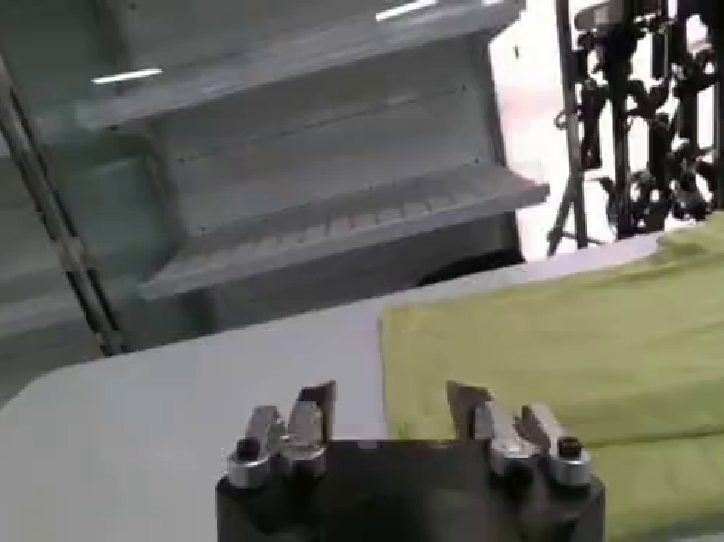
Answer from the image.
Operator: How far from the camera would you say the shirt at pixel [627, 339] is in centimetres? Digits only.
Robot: 34.8
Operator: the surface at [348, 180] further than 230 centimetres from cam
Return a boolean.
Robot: False
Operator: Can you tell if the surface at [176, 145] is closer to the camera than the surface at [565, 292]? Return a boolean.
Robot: False
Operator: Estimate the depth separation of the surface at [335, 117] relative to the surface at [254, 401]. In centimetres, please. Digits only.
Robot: 90.4
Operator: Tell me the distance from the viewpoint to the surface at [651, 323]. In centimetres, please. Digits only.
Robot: 36.0
